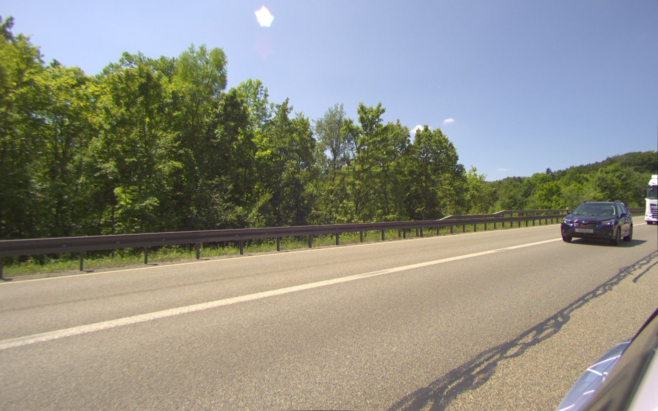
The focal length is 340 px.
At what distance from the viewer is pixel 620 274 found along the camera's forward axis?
7.38m

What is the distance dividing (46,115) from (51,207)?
4357 millimetres

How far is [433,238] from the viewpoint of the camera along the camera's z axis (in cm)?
1472

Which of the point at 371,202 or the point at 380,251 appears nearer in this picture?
the point at 380,251

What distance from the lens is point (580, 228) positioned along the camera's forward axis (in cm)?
1343

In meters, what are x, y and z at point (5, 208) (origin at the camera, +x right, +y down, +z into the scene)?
(-12.46, 0.26, 13.29)

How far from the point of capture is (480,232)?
18080 millimetres

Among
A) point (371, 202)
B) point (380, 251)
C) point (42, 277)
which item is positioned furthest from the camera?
point (371, 202)

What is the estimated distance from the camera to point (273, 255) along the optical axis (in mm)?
9766

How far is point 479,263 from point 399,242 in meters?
4.65

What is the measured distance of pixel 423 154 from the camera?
30.1 meters

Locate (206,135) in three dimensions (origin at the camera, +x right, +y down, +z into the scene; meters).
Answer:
(-6.43, -3.48, 18.51)

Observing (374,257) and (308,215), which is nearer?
(374,257)

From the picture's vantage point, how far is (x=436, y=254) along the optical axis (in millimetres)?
10034

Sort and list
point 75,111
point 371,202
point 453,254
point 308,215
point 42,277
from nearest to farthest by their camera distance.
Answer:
point 42,277
point 453,254
point 75,111
point 371,202
point 308,215

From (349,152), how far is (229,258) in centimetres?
1802

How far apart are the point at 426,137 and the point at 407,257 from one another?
71.2 ft

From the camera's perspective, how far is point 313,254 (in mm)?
9923

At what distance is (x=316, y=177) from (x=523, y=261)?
61.7ft

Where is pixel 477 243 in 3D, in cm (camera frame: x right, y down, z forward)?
(587, 154, 1305)

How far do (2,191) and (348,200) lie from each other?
19476 millimetres

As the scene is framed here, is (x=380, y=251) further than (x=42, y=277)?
Yes

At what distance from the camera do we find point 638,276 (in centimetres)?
716
